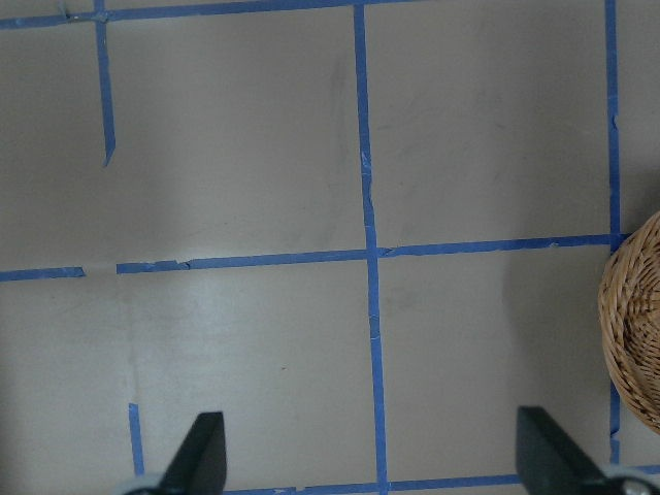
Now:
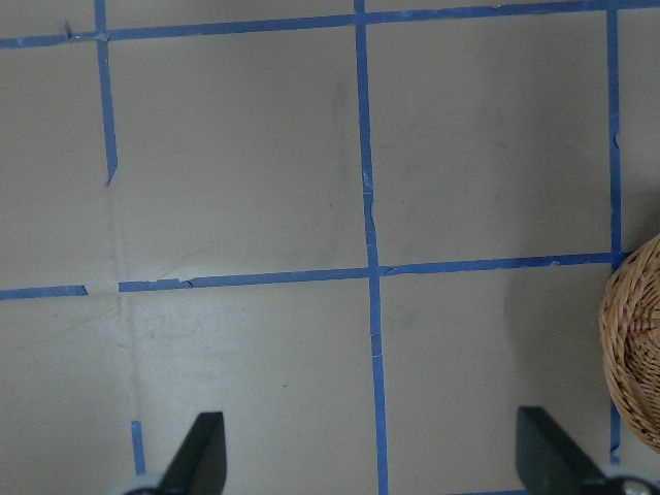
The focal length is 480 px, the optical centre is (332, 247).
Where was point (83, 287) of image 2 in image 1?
[80, 268]
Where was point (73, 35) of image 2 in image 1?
[72, 15]
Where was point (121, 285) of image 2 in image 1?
[119, 266]
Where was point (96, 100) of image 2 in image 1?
[94, 81]
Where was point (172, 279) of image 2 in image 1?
[170, 261]
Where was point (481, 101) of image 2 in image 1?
[479, 82]
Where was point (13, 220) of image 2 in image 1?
[11, 201]
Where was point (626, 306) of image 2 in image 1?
[625, 285]
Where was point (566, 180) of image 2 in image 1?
[565, 162]
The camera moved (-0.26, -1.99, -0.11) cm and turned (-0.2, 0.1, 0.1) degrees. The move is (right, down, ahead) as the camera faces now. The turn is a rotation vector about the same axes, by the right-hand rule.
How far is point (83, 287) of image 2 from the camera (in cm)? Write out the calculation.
Same point in image 1: (80, 268)
Lens distortion: small
Corrected for the turn = (80, 268) rotated by (0.2, -0.1, -0.1) degrees = (79, 267)
Parallax in y = 267 - 287 = -20 px
Pixels from centre = 267 - 247 = 20 px
Depth = (focal length * move down - pixels from centre * move ahead) / parallax = (480 * (-1.99) - 20 * (-0.11)) / (-20) = (-955.2 - (-2.2)) / (-20) = -953 / (-20) = 47.6 cm
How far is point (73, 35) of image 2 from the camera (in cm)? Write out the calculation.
Same point in image 1: (72, 15)
Lens distortion: small
Corrected for the turn = (72, 15) rotated by (0.2, -0.1, -0.1) degrees = (70, 13)
Parallax in y = 13 - 35 = -22 px
Pixels from centre = 13 - 247 = -234 px
Depth = (focal length * move down - pixels from centre * move ahead) / parallax = (480 * (-1.99) - (-234) * (-0.11)) / (-22) = (-955.2 - 25.74) / (-22) = -980.94 / (-22) = 44.6 cm
